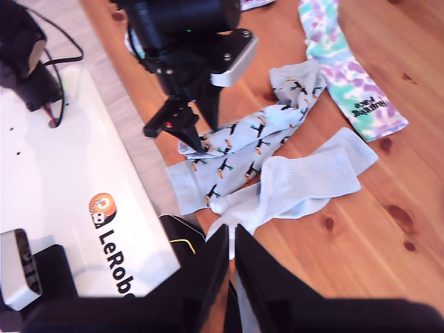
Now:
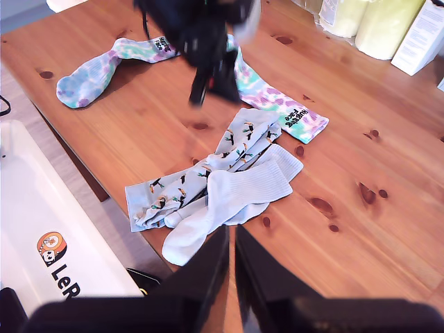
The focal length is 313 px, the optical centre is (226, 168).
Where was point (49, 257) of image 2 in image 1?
[99, 219]
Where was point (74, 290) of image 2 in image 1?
[118, 258]
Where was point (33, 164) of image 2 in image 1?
[94, 117]
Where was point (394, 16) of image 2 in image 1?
out of view
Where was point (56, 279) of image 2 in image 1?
[103, 243]
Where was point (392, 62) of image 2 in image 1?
out of view
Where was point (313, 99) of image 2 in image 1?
[416, 80]
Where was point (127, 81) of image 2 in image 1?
hidden
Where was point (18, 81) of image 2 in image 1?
[88, 22]
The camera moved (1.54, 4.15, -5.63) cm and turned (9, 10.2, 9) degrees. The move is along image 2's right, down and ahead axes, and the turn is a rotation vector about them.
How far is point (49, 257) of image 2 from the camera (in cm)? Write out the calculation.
Match in image 1: (99, 219)
Lens distortion: small
Without the rotation = (99, 219) rotated by (-9, -10.2, -9) degrees = (36, 306)
Shift in y = 306 - 257 = 49 px
Pixels from centre = 306 - 168 = 138 px
Depth = (focal length * move down - pixels from centre * move ahead) / shift = (313 * 4.15 - 138 * (-5.63)) / 49 = (1298.95 - (-776.94)) / 49 = 2075.89 / 49 = 42.4 cm
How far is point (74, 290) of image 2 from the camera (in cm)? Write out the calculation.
Match in image 1: (118, 258)
Lens distortion: small
Without the rotation = (118, 258) rotated by (-9, -10.2, -9) degrees = (63, 348)
Shift in y = 348 - 290 = 58 px
Pixels from centre = 348 - 168 = 180 px
Depth = (focal length * move down - pixels from centre * move ahead) / shift = (313 * 4.15 - 180 * (-5.63)) / 58 = (1298.95 - (-1013.4)) / 58 = 2312.35 / 58 = 39.9 cm
